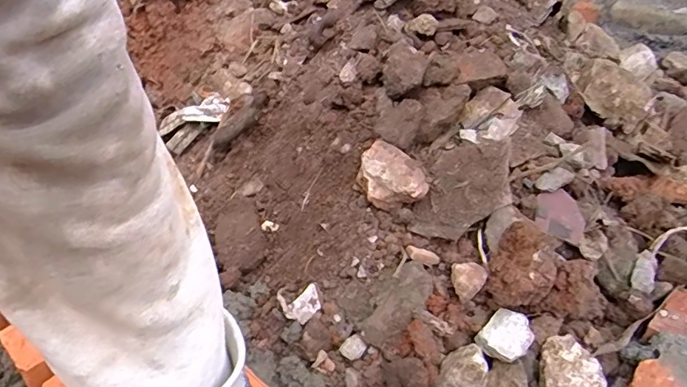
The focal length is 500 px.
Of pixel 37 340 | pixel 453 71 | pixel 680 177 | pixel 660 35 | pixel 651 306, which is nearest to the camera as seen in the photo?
pixel 37 340

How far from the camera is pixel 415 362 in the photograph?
17.74 inches

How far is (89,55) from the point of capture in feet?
0.623

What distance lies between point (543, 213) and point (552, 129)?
0.425 ft

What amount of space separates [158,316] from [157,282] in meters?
0.016

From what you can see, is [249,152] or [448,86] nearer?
[448,86]

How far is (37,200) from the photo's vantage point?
193mm

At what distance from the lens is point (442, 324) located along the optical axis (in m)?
0.482

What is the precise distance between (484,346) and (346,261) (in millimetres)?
165

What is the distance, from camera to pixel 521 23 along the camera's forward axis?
73.1 centimetres

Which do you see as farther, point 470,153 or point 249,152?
point 249,152

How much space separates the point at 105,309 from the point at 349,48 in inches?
19.89

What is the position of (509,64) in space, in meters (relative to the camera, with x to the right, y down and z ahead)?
(0.215, -0.167, 0.643)

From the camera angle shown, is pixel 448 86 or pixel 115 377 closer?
pixel 115 377

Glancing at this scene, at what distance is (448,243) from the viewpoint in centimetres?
54.7

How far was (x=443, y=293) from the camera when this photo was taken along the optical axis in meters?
0.518

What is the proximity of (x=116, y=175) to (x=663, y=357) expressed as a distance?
0.481 metres

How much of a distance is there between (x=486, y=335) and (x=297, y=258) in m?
0.230

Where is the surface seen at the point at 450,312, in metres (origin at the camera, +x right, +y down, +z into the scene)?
(0.108, 0.119, 0.498)

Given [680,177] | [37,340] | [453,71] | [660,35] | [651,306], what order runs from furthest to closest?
[660,35] > [680,177] > [453,71] > [651,306] > [37,340]

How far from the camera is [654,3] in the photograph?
1.358m

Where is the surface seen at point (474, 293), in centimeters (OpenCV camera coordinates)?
(13.3, 10.1, 50.2)

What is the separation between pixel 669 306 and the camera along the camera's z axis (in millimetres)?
493
